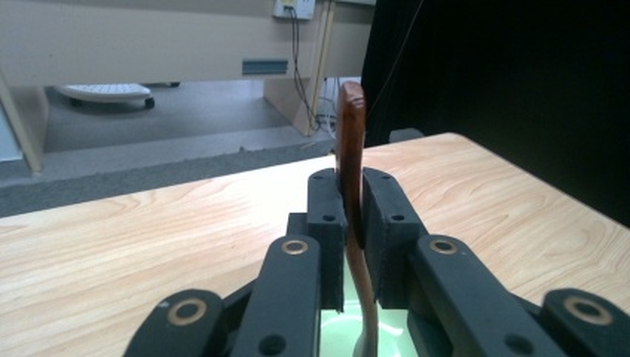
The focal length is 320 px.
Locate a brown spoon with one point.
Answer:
(351, 127)

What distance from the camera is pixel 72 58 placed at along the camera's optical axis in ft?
3.47

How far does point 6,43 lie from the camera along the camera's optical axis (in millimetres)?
965

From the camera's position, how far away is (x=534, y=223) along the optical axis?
37.4 cm

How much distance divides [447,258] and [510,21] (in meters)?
1.38

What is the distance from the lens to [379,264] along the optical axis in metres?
0.08

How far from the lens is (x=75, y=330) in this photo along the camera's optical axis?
0.20 metres

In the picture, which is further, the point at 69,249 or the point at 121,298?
the point at 69,249

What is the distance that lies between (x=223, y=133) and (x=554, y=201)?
144.8cm

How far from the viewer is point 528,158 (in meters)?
1.16

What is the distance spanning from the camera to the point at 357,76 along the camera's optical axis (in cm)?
168.4

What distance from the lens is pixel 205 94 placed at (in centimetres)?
197.0

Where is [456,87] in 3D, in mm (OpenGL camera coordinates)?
(598, 388, -1365)

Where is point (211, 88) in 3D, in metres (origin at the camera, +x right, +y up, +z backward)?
(-0.667, 0.573, -2.055)

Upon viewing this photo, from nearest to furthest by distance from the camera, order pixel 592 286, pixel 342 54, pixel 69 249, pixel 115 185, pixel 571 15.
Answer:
1. pixel 69 249
2. pixel 592 286
3. pixel 571 15
4. pixel 115 185
5. pixel 342 54

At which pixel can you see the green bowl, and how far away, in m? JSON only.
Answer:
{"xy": [338, 335], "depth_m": 0.207}

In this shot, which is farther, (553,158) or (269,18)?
(269,18)

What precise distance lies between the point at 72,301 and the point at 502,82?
137.0cm

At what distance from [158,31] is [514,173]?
1195mm
